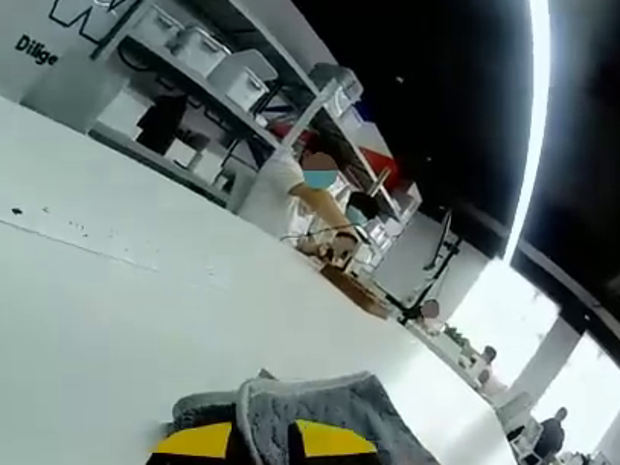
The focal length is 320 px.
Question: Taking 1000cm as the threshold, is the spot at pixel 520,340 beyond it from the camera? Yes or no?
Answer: No.

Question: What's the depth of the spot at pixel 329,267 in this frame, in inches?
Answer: Roughly 49.0in from the viewpoint.

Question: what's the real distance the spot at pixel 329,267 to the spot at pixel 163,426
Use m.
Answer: roughly 1.140m

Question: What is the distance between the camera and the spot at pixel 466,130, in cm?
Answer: It's roughly 313.4cm from the lens.

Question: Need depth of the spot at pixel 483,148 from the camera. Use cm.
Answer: It's roughly 321.5cm from the lens.

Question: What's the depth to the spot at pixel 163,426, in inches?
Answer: The camera is 4.5in from the spot at pixel 163,426.

